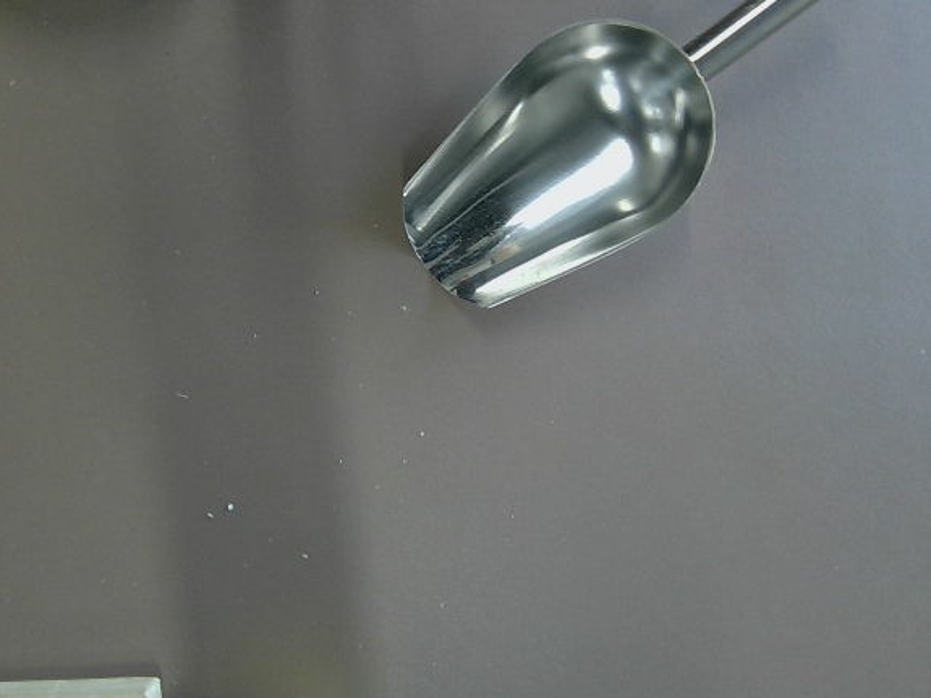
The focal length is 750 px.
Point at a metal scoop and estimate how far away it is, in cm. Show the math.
Pixel: (586, 148)
Edge pixels: (583, 25), (711, 153)
Apparent size = sqrt((711 - 583)**2 + (153 - 25)**2) = 181 px
Real size ~ 8.1 cm
Depth = focal length * real size / apparent size = 750 * 8.1 / 181 = 33.6 cm
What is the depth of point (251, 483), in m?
0.37
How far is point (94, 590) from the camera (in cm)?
37.5
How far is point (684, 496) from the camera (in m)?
0.37
